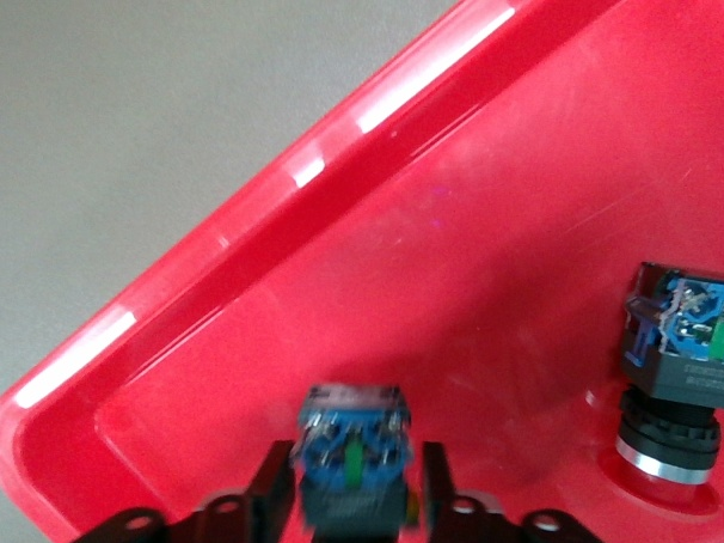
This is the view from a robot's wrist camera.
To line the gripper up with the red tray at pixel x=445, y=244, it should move 3.1 centimeters to the right and 7.9 centimeters up.
